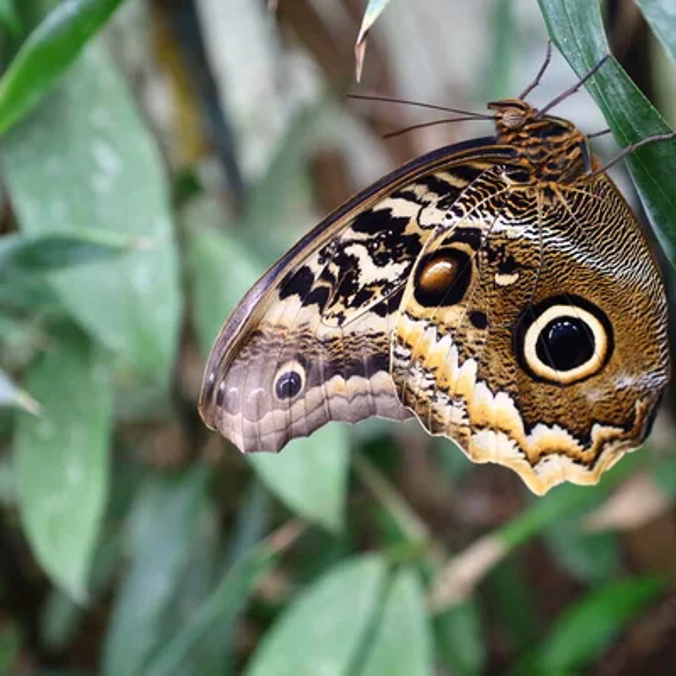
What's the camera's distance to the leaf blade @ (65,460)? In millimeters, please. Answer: Looks like 314 millimeters.
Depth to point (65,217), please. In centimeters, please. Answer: I'd estimate 27.9 centimeters.
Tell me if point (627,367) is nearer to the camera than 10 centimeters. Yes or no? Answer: No
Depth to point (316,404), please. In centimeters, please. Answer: About 24.9 centimeters from the camera.
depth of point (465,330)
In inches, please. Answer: Around 10.2 inches.
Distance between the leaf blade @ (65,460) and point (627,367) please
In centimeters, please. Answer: Looks like 15.3 centimeters.
